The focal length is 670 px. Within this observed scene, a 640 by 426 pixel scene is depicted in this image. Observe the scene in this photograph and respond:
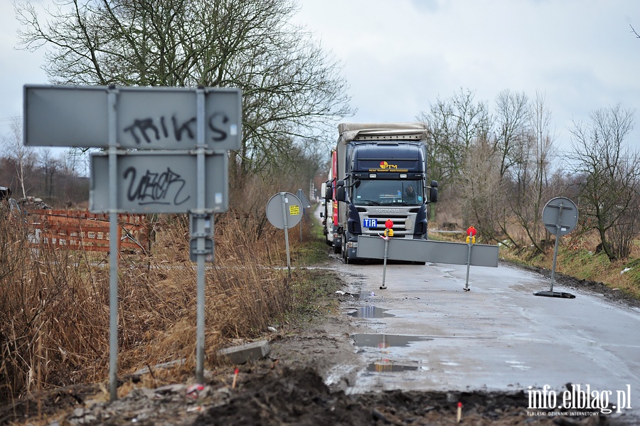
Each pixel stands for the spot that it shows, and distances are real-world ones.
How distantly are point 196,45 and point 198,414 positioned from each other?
19922 millimetres

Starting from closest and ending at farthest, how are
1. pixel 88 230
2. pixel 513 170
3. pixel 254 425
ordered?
pixel 254 425
pixel 88 230
pixel 513 170

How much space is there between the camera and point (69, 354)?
9.59m

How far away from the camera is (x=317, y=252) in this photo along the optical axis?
27891 millimetres

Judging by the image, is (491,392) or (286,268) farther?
(286,268)

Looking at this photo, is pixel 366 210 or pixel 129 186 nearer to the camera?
pixel 129 186

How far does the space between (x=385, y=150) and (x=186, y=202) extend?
16061 millimetres

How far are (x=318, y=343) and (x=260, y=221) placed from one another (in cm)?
1863

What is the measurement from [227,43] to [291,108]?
3.50m

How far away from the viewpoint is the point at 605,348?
881 cm

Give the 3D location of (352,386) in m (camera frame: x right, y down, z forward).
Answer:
(0.32, 1.69, 6.53)

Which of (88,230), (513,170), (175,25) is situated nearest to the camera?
(88,230)

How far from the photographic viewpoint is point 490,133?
49531 millimetres

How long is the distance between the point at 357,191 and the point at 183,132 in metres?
15.7

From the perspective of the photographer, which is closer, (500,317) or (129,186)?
(129,186)

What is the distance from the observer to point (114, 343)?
5.93m

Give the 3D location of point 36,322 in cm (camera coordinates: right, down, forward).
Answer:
(-401, 155, 950)

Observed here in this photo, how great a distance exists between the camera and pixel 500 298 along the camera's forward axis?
46.1ft

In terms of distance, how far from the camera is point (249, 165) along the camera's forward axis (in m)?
25.9

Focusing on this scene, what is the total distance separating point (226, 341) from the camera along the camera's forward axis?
8406 millimetres

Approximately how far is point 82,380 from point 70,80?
15.9 meters

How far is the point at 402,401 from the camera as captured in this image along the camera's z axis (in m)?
6.00

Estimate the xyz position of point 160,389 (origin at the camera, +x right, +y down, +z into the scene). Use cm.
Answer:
(-141, 156, 594)
